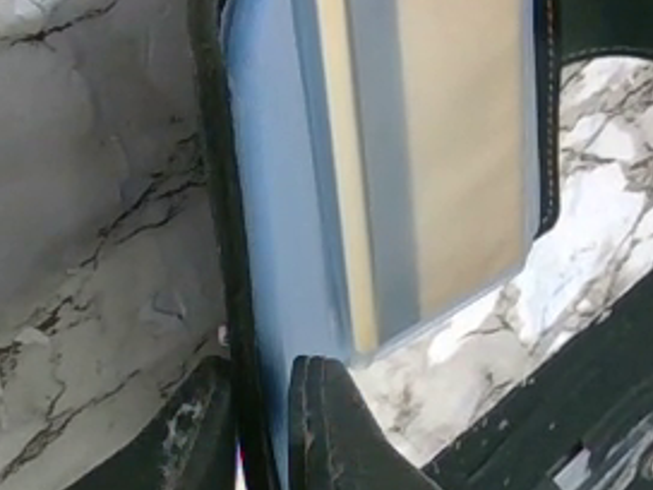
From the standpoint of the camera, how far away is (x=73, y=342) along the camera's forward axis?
18.6 centimetres

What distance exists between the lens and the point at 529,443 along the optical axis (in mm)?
304

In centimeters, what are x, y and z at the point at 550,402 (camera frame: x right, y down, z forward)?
(6.6, 4.6, 30.5)

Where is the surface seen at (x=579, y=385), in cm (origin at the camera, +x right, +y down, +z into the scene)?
(7.6, 4.2, 31.3)

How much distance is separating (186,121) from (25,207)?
0.033 m

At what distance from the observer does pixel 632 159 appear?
0.292 m

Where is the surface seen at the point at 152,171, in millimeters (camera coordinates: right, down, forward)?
(-31, -13, 186)

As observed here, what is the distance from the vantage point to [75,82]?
0.559ft

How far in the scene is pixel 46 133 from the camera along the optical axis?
0.170 metres

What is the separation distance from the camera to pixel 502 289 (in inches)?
10.61

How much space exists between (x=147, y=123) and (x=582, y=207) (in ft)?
0.469

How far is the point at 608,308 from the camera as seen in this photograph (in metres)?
0.311

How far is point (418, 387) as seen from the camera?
259 millimetres

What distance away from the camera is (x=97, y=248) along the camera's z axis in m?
0.183
